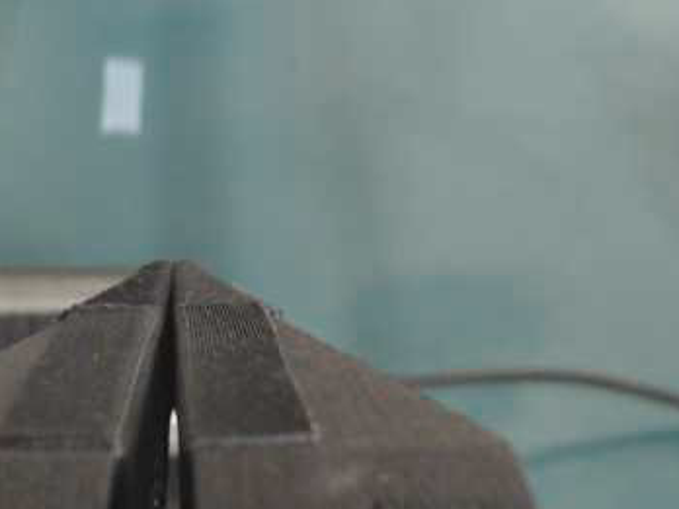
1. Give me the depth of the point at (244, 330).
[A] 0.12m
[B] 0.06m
A
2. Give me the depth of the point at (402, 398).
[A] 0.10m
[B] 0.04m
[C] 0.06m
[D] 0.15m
A
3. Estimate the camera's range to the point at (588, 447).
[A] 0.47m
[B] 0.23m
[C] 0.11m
A
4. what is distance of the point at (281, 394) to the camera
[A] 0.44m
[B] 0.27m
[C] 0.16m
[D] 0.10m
D
